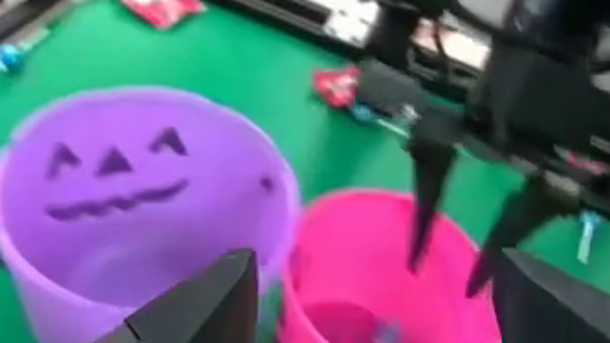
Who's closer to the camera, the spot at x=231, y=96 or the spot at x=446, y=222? spot at x=446, y=222
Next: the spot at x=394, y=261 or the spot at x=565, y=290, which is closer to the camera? spot at x=565, y=290
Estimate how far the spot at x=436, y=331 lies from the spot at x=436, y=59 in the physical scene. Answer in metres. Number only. 0.435
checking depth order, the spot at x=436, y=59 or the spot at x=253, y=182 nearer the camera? spot at x=253, y=182
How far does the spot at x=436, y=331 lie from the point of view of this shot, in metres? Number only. 0.433
